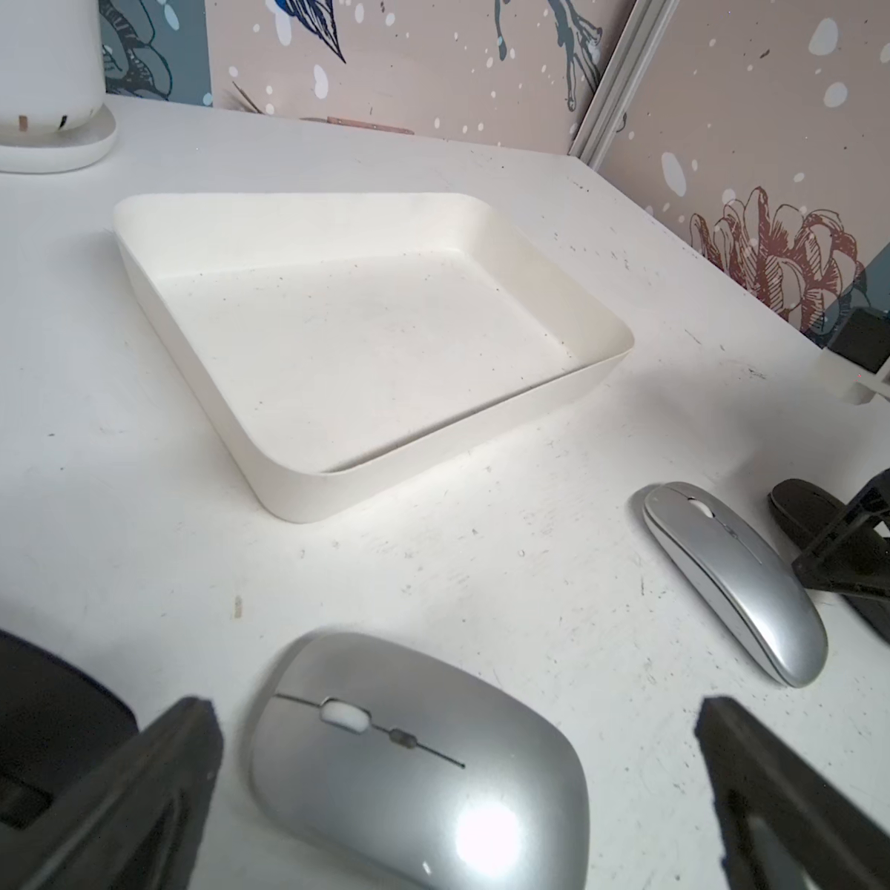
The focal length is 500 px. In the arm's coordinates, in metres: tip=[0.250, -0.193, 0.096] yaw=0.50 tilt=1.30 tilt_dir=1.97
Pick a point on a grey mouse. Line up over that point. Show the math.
Grey mouse: pixel (407, 767)
Spot straight below the gripper: (381, 807)
Offset right in the image ~ 0.006 m
Offset up in the image ~ 0.009 m
Image right, in the arm's axes = (cos(yaw), sin(yaw)) = (cos(0.50), sin(0.50)) = (0.878, 0.479)
Image up, in the arm's axes = (-sin(yaw), cos(yaw)) = (-0.479, 0.878)
Move = offset right * image right + offset up * image up = 0.006 * (0.878, 0.479) + 0.009 * (-0.479, 0.878) = (0.001, 0.011) m
New position = tip + move = (0.250, -0.193) + (0.001, 0.011) = (0.251, -0.182) m
Distance to move = sqrt(0.001**2 + 0.011**2) = 0.011 m
Lined up already (within 0.02 m)? 0.011 < 0.02, so yes
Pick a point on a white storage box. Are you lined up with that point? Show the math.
White storage box: pixel (373, 328)
Spot straight below the gripper: (381, 807)
Offset right in the image ~ -0.029 m
Offset up in the image ~ 0.232 m
Image right, in the arm's axes = (cos(yaw), sin(yaw)) = (cos(0.50), sin(0.50)) = (0.878, 0.479)
Image up, in the arm's axes = (-sin(yaw), cos(yaw)) = (-0.479, 0.878)
Move = offset right * image right + offset up * image up = -0.029 * (0.878, 0.479) + 0.232 * (-0.479, 0.878) = (-0.137, 0.190) m
New position = tip + move = (0.250, -0.193) + (-0.137, 0.190) = (0.113, -0.003) m
Distance to move = sqrt((-0.137)**2 + 0.190**2) = 0.234 m
Lined up (within 0.02 m)? 0.234 >= 0.02, so no
